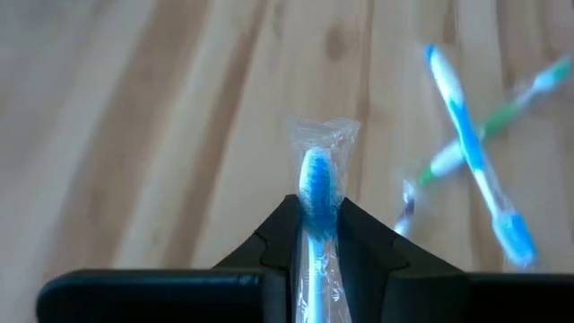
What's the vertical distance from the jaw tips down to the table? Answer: Approx. 3.2 inches
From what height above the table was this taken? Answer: Approx. 7.5 inches
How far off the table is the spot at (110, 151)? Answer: Approx. 0.0 inches
